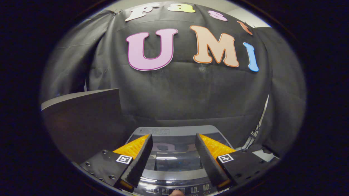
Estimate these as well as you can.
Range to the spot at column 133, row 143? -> 10.4 cm
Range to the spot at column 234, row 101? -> 31.7 cm
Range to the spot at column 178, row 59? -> 28.4 cm
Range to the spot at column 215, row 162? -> 5.7 cm
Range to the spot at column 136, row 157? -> 7.0 cm
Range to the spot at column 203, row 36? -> 25.4 cm
